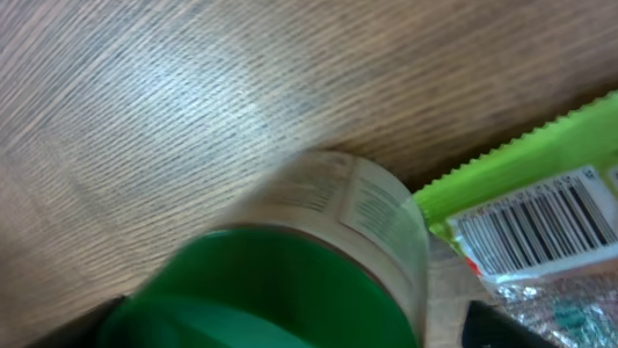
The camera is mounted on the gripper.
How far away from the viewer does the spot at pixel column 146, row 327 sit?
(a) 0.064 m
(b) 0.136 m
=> (a) 0.064 m
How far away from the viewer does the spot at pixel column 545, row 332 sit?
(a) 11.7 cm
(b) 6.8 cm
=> (a) 11.7 cm
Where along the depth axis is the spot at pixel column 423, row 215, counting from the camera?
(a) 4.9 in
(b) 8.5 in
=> (a) 4.9 in
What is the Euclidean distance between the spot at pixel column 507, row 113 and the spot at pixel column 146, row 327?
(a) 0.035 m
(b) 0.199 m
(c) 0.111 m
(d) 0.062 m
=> (c) 0.111 m
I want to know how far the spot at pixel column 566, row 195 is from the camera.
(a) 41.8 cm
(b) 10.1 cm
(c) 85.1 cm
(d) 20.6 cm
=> (b) 10.1 cm
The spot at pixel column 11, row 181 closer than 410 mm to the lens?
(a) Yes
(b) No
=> (a) Yes
